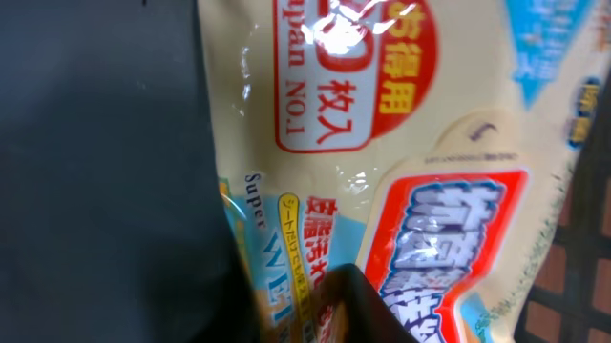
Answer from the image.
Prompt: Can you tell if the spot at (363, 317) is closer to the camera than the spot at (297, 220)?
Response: yes

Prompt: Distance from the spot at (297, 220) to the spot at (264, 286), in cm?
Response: That's roughly 2.0 cm.

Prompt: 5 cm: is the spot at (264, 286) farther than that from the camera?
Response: yes

